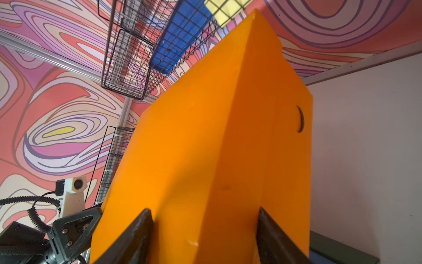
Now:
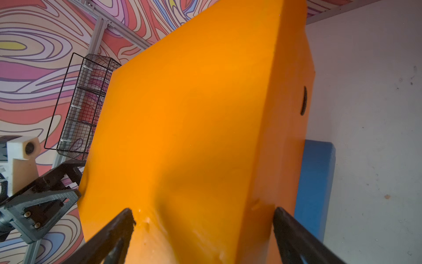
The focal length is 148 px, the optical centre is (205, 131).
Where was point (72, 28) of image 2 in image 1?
[107, 105]
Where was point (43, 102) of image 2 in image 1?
[84, 170]
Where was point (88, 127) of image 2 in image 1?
hidden
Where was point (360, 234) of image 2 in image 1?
out of view
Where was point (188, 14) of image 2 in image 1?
hidden
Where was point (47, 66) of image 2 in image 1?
[88, 140]
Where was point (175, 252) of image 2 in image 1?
moved
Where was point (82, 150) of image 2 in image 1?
hidden
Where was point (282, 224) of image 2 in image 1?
on the gripper
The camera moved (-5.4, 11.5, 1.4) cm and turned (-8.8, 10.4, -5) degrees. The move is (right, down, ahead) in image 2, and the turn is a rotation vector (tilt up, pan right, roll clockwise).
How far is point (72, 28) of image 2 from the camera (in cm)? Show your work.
Match in image 1: (107, 105)
Lens distortion: small, but non-square pixels can throw off triangulation
Depth by eye ~ 58.5 cm
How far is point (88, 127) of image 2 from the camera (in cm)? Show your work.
Match in image 1: hidden, so can't triangulate
Depth by eye ~ 62.9 cm
